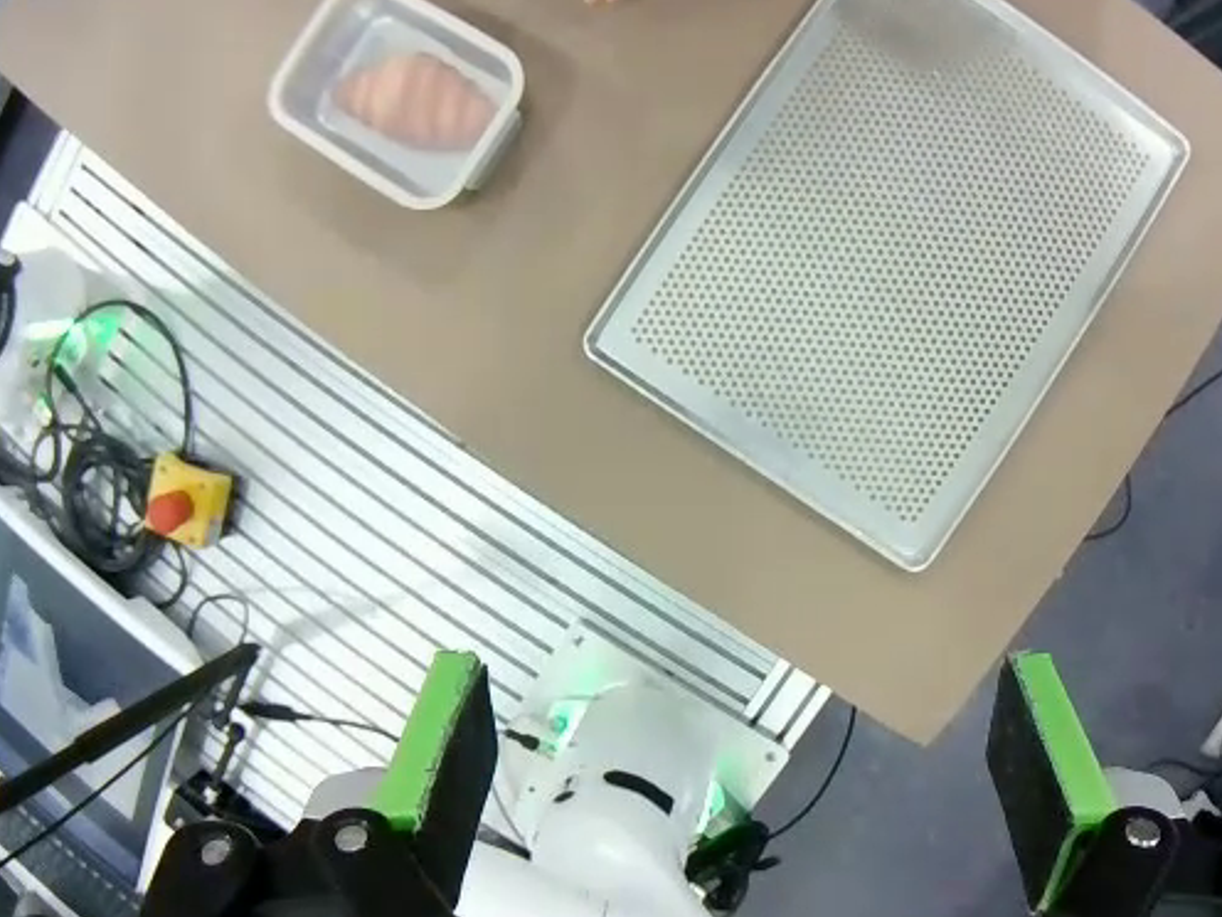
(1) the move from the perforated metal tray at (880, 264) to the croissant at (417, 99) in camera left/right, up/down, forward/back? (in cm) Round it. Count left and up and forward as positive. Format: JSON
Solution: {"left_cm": 35, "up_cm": 13, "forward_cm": -2}
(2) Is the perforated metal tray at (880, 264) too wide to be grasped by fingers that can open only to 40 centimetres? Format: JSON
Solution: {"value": false}
